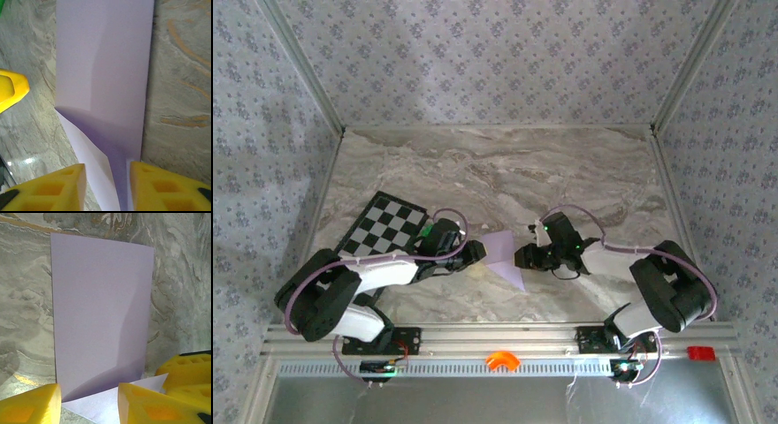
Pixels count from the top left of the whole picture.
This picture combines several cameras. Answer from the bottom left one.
Depth to the narrow rectangle at (99, 305), please. In metres, please.
=> approx. 0.134 m
My fingers vs the narrow rectangle at (99, 305): how far apart, left to right in metres?
=> right 0.007 m
